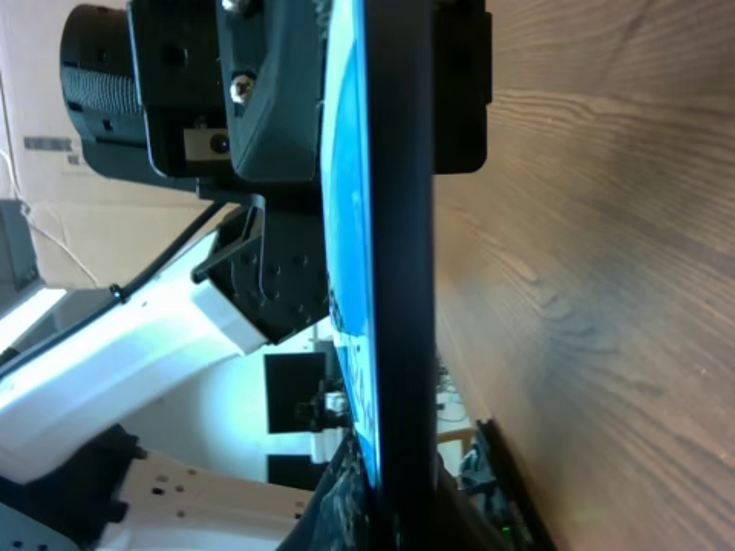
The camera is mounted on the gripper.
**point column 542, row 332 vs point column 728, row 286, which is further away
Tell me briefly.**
Probably point column 542, row 332.

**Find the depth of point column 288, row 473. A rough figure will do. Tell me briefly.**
I'd say 273 cm.

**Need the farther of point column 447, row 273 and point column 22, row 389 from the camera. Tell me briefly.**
Looks like point column 447, row 273.

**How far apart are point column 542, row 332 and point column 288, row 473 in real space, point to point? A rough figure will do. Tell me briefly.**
257 cm

